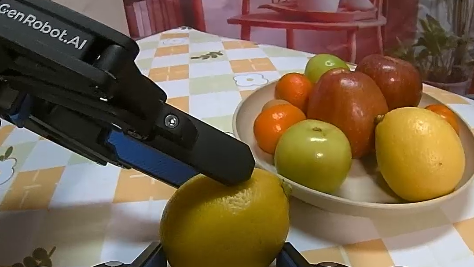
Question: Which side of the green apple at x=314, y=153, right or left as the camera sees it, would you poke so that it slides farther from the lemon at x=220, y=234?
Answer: left

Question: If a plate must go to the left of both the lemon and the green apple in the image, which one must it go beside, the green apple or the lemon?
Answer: the lemon

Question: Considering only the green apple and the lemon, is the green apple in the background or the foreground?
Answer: the background

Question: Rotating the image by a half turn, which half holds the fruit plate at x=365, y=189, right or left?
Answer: left

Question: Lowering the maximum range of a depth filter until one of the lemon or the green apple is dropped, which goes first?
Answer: the green apple

